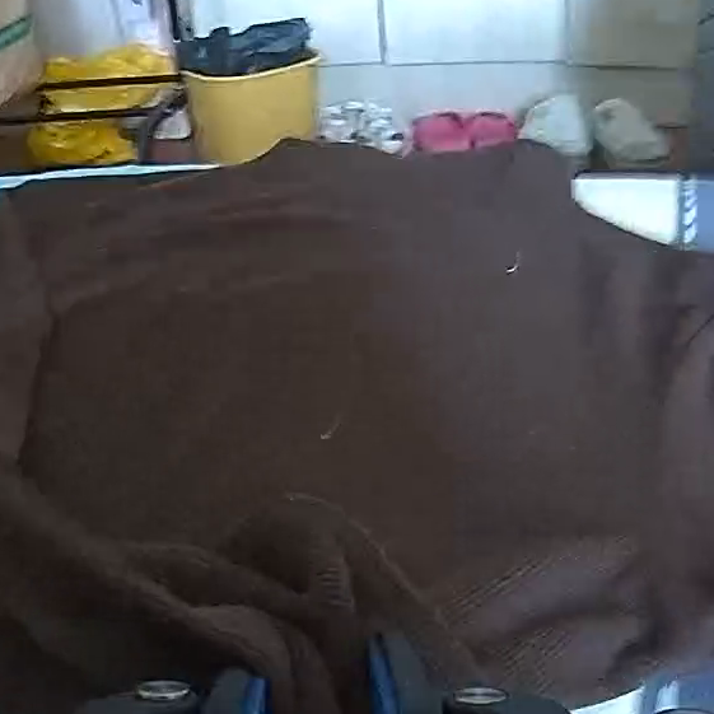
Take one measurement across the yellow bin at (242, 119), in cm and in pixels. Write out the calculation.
Physical size ≈ 20.8 cm
Opposite edges: (191, 120), (315, 102)
Size in the image = √((315 - 191)² + (120 - 102)²) = 125 px
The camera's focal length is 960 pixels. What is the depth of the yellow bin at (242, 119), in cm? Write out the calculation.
Depth = focal length × physical size / size in the image = 960 × 20.8 / 125 = 159.7 cm
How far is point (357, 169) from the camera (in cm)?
45.7
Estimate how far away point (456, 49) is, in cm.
172.6
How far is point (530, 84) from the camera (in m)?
1.75
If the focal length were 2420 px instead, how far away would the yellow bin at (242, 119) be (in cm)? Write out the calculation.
Depth = focal length × physical size / size in the image = 2420 × 20.8 / 125 = 402.7 cm
